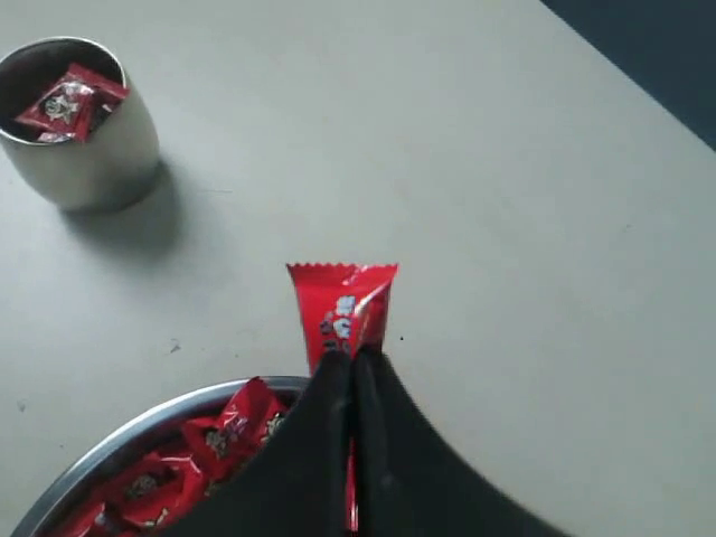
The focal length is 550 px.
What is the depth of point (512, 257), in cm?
33.7
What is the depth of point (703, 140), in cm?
38.7
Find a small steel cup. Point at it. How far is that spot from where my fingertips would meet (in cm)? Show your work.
Where the fingertips would meet: pixel (353, 391), depth ≈ 12.0 cm
Small steel cup: pixel (101, 173), depth ≈ 28.7 cm
Ahead = object depth - fingertip depth = 28.7 - 12.0 = 16.7 cm
Right of the fingertips ≈ -13.1 cm
Down from the fingertips ≈ -6.9 cm
Distance = sqrt(ahead^2 + right^2 + down^2) = sqrt(16.7^2 + (-13.1)^2 + (-6.9)^2) = 22.3 cm
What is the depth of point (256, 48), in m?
0.393
